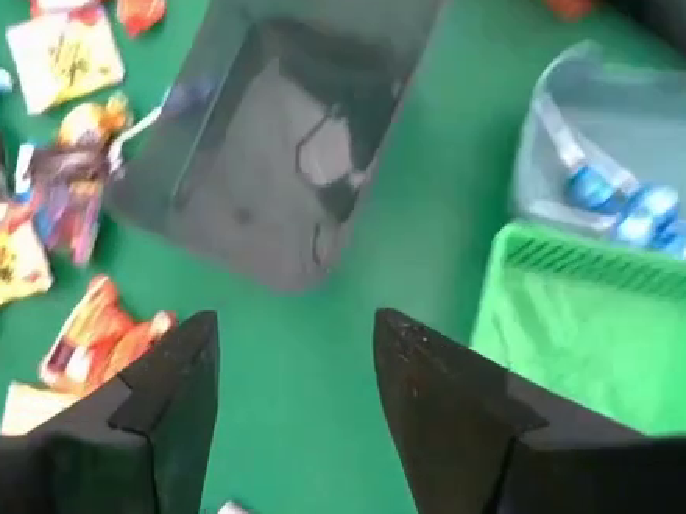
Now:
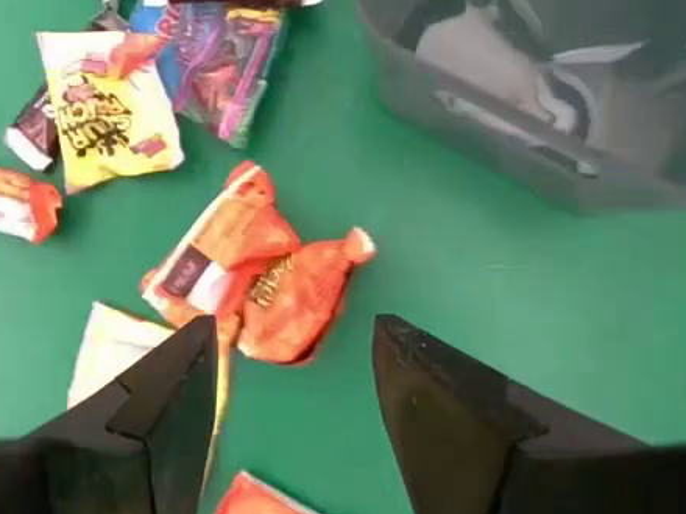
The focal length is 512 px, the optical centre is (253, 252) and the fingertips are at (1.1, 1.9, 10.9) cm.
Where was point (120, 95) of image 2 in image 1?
[9, 246]
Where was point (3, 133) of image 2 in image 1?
out of view
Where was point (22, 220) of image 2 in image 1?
out of view
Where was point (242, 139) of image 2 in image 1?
[88, 264]
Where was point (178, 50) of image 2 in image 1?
[47, 209]
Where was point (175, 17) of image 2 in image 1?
[38, 191]
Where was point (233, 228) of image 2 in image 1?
[89, 321]
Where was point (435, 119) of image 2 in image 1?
[194, 243]
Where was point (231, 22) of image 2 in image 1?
[73, 191]
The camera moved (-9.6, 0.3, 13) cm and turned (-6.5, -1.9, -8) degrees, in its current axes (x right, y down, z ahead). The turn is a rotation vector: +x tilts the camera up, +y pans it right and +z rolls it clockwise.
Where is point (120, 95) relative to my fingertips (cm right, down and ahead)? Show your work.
Same point in image 1: (9, 246)
Lens distortion: small
Without the rotation = (9, 246) rotated by (6.5, 1.9, 8) degrees = (34, 156)
Shift in x = 34 - 120 = -86 px
Pixels from centre = 34 - 253 = -219 px
Depth = (focal length · move right - pixels from centre · move ahead) / shift = (512 · (-9.6) - (-219) · 13) / (-86) = (-4915.2 - (-2847)) / (-86) = -2068.2 / (-86) = 24.0 cm
Right of the camera = (x - centre x) · depth / focal length = (120 - 253) · 24.0 / 512 = -6.2 cm
Down from the camera = (y - centre y) · depth / focal length = (95 - 252) · 24.0 / 512 = -7.4 cm
Offset = (right, down, depth) - fingertips = (-6.2, -7.4, 24.0) - (1.1, 1.9, 10.9) = (-7.3, -9.3, 13.1) cm
Between the fingers? no
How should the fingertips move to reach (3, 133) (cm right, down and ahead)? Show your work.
Same point in image 1: out of view, so can't triangulate
Depth by eye ≈ 27.4 cm
Right of the camera ≈ -13.5 cm
Down from the camera ≈ -6.5 cm
Offset = (right, down, depth) - fingertips = (-13.5, -6.5, 27.4) - (1.1, 1.9, 10.9) = (-14.6, -8.4, 16.5) cm
Between the fingers? no
